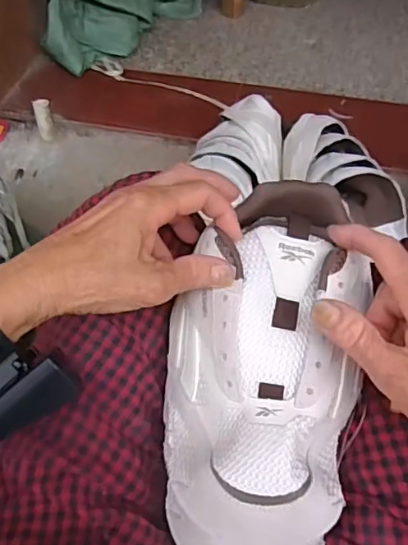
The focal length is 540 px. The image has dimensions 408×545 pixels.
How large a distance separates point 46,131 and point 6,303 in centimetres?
83.8

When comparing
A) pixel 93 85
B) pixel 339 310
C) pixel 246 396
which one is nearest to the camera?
pixel 339 310

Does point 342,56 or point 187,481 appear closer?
point 187,481

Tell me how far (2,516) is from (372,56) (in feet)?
3.846

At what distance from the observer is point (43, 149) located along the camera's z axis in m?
1.056

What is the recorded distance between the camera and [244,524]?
32.2 centimetres

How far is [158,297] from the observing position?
32.0 centimetres

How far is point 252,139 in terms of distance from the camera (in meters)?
0.849

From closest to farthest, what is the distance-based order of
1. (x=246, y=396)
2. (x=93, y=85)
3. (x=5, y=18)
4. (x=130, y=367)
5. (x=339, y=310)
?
1. (x=339, y=310)
2. (x=246, y=396)
3. (x=130, y=367)
4. (x=5, y=18)
5. (x=93, y=85)

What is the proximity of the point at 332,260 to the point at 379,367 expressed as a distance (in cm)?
8.5

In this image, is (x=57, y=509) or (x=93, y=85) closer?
(x=57, y=509)

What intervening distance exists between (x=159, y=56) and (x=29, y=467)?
104.0 cm

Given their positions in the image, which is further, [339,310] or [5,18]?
[5,18]

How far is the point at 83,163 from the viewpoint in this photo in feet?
3.336

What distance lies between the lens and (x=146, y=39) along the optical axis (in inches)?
48.65

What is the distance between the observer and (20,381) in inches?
12.28

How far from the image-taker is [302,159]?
84.3 centimetres

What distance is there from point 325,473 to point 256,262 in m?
0.139

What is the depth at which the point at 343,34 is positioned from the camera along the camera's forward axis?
1250mm

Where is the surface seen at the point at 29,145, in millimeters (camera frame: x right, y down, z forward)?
(-352, -257, 1068)

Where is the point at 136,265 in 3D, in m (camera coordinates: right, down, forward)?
(-0.039, -0.005, 0.314)

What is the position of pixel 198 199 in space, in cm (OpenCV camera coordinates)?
(-0.4, -4.7, 34.6)

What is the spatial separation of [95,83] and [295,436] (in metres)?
1.016
